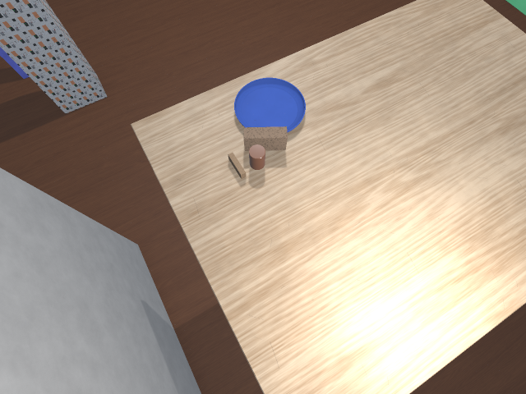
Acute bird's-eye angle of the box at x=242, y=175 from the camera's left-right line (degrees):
59
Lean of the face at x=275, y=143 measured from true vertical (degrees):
0
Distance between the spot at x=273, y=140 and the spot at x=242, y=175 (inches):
4.5
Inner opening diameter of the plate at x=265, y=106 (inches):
7.6
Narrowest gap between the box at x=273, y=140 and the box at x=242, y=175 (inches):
1.3
